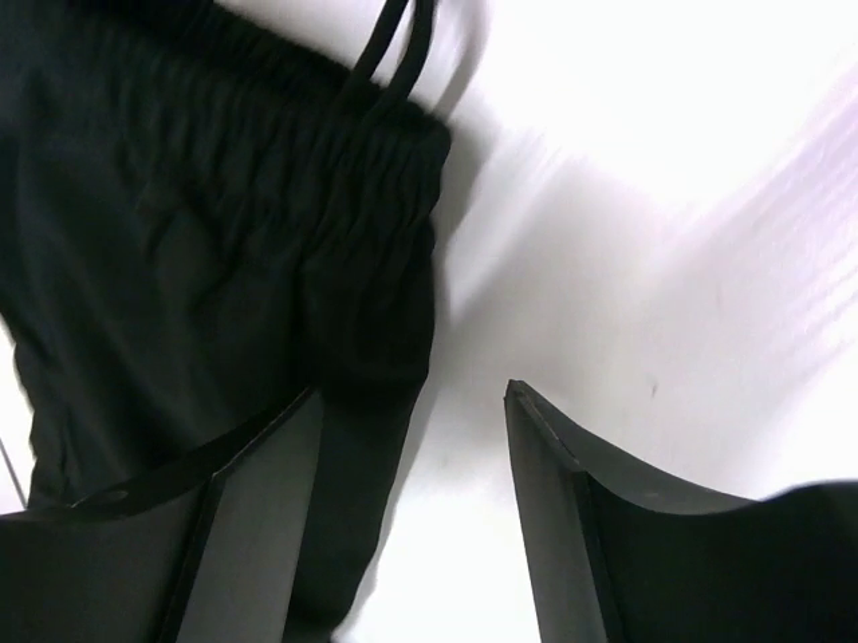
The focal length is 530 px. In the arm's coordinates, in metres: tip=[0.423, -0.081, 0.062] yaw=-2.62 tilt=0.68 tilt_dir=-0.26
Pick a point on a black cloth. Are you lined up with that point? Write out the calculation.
Black cloth: pixel (219, 197)
Where the gripper would land, going straight down: (464, 348)
Error right in the image: about -0.066 m
Error up in the image: about 0.050 m
Image right, in the arm's axes = (cos(yaw), sin(yaw)) = (cos(-2.62), sin(-2.62)) = (-0.867, -0.498)
Image up, in the arm's axes = (-sin(yaw), cos(yaw)) = (0.498, -0.867)
Move = error right * image right + error up * image up = -0.066 * (-0.867, -0.498) + 0.050 * (0.498, -0.867) = (0.082, -0.010) m
Target = tip + move = (0.423, -0.081) + (0.082, -0.010) = (0.505, -0.091) m
Length of the move = sqrt(0.082^2 + (-0.010)^2) = 0.083 m
Lined up (within 0.02 m)? 0.083 >= 0.02, so no
